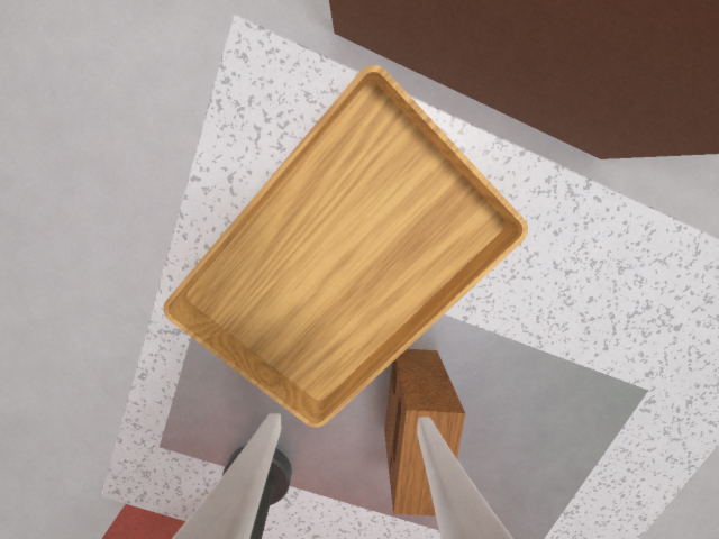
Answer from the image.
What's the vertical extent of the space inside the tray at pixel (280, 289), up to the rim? roughly 4 centimetres
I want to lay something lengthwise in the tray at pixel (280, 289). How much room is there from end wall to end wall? roughly 31 centimetres
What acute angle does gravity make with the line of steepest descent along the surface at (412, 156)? roughly 90°
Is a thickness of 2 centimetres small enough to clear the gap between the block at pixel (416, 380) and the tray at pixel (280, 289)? no
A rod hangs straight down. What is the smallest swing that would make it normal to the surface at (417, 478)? roughly 0°
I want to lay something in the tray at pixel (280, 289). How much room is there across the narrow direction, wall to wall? roughly 21 centimetres
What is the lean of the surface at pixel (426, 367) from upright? roughly 0°
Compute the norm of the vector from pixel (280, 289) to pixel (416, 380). roughly 18 centimetres
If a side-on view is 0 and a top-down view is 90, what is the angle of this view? roughly 74°
